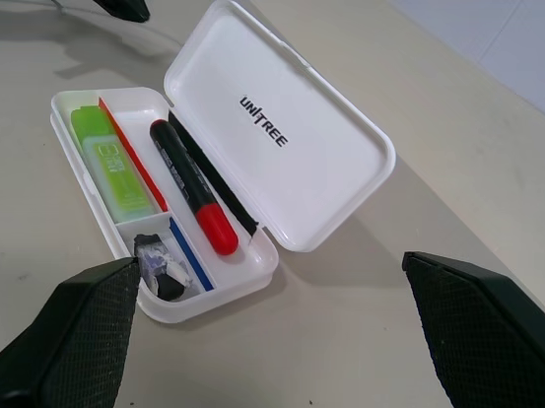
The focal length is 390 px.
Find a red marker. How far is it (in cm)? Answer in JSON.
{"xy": [191, 188], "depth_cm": 28.4}
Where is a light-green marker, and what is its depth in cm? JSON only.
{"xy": [112, 166], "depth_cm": 27.3}
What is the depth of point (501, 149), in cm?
52.6
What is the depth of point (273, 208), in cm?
29.1
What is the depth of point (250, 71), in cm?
29.7
